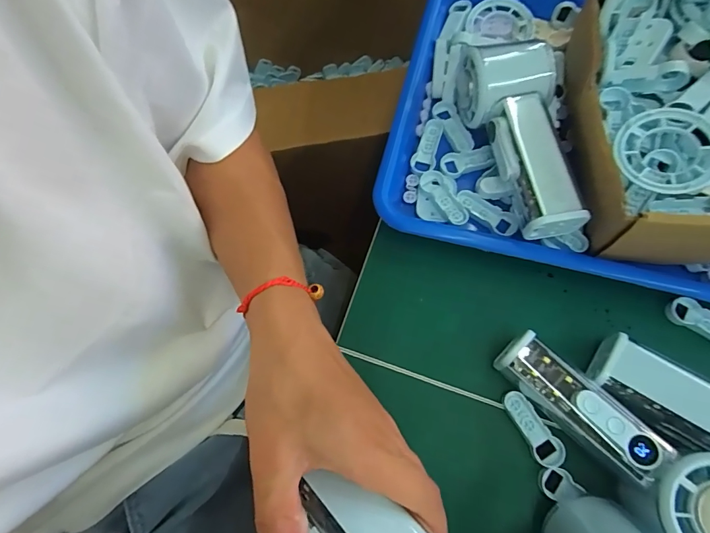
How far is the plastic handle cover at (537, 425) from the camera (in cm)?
27.1
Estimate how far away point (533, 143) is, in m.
0.277
